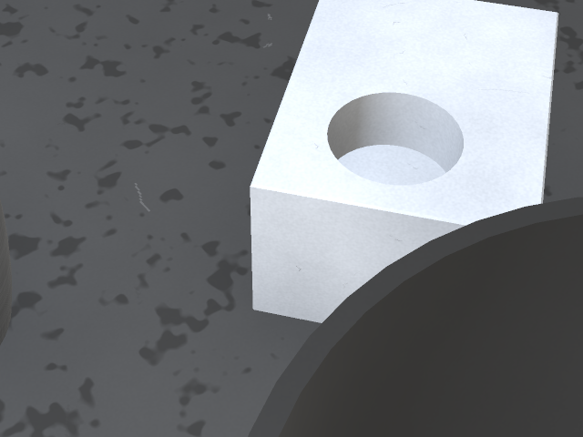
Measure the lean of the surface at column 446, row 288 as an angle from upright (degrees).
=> 3°
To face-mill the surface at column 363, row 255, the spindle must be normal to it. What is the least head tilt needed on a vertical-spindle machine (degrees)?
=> 90°
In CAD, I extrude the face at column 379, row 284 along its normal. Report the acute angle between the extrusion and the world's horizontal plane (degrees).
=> 90°
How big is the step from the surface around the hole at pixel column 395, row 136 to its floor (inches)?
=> 0.7 inches
